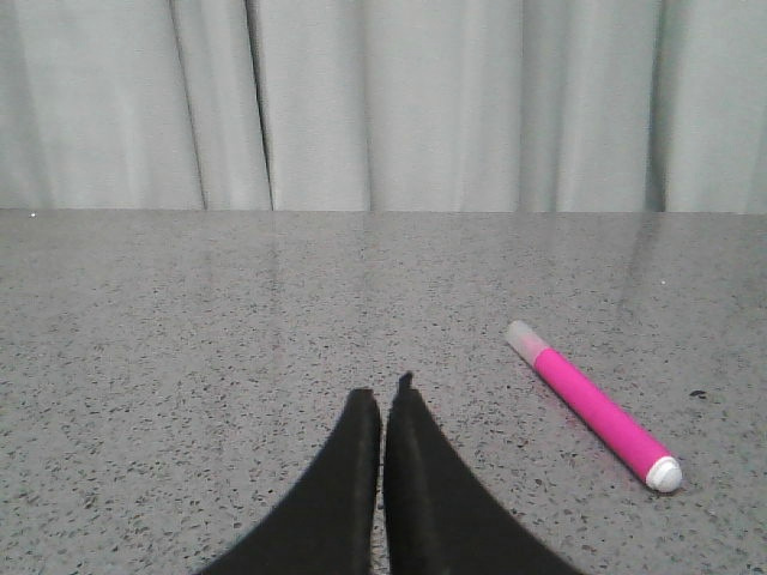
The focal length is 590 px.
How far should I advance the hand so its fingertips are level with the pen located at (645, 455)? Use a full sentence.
For the fingertips to be even with the pen located at (645, 455), the arm must advance 9.8cm.
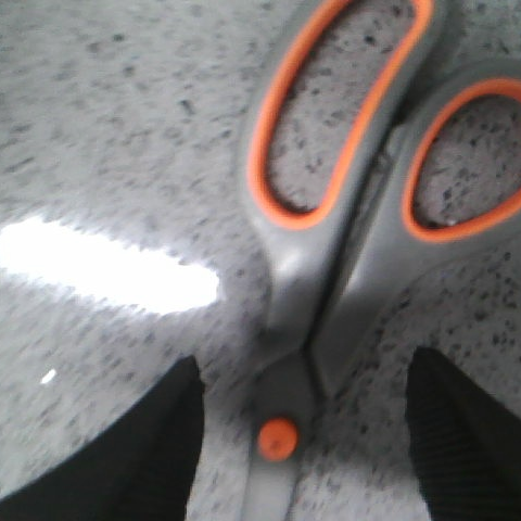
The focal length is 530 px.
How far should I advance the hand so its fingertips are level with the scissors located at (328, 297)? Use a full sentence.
For the fingertips to be even with the scissors located at (328, 297), the arm must advance 2.2cm.
